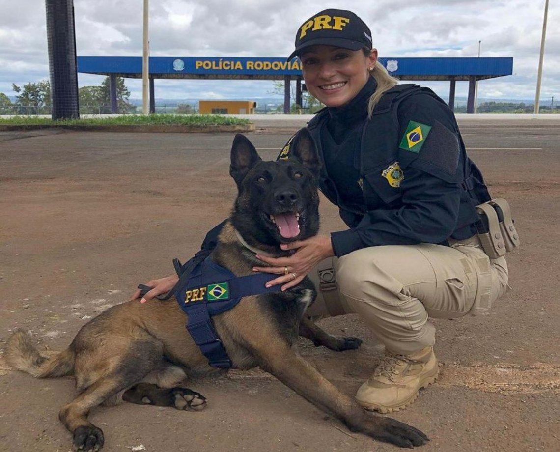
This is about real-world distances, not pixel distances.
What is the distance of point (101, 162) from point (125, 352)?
891 cm

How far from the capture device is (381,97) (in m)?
2.84

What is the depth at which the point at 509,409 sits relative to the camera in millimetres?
2441

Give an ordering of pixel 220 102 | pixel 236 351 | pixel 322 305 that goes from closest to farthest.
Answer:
pixel 236 351, pixel 322 305, pixel 220 102

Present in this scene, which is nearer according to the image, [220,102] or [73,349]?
[73,349]

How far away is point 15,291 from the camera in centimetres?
398

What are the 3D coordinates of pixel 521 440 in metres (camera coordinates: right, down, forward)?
(1.01, 0.90, 2.21)

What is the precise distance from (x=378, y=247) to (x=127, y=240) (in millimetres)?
3384

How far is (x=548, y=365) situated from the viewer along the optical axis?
9.38ft

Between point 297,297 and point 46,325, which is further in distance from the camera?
point 46,325

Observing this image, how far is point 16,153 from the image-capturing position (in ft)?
40.2

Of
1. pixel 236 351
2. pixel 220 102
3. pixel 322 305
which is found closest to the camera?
pixel 236 351

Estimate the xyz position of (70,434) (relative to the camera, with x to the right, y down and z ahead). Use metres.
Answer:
(-0.91, 0.91, 2.31)

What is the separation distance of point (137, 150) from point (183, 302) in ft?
35.8

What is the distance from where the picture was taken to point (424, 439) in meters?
2.23

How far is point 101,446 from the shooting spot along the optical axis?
2.21 meters

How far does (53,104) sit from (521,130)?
671 inches

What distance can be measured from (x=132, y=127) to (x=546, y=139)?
13520mm

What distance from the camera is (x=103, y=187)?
820 cm

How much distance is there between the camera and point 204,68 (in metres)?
41.9

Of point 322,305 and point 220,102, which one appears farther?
point 220,102

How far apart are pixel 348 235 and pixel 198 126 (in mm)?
16544

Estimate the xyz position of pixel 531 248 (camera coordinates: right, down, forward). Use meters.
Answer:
(2.33, 0.21, 4.90)
